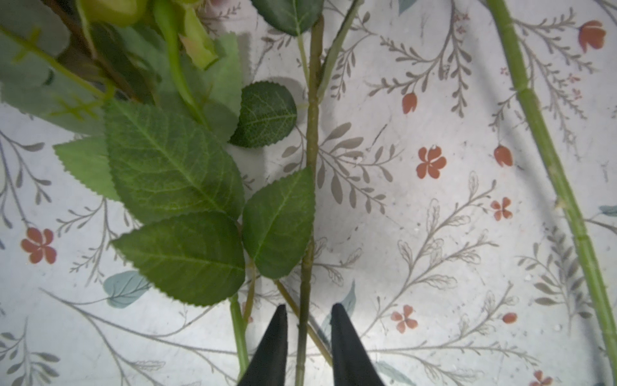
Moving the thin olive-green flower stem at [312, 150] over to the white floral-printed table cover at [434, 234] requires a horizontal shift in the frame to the right.
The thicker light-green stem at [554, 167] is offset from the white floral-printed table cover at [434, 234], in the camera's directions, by 2.5 inches right, 1.3 inches up and 0.0 inches back.
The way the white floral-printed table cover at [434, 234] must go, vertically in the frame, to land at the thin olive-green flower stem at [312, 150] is up.
